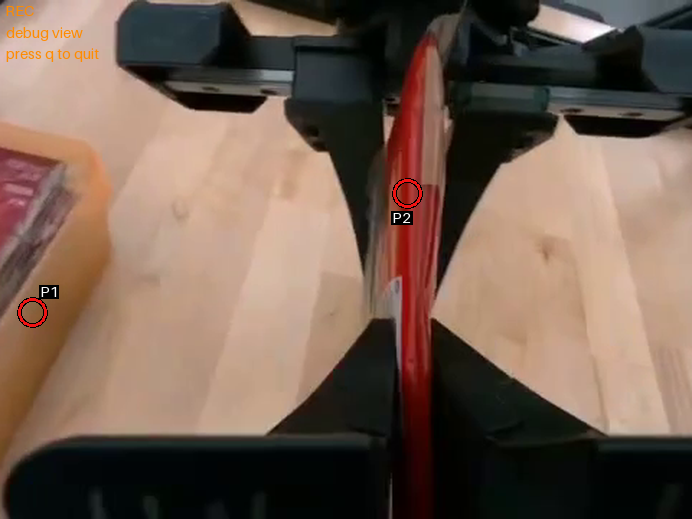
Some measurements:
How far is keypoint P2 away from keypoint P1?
18.9 centimetres.
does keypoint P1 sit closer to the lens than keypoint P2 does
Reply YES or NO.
NO.
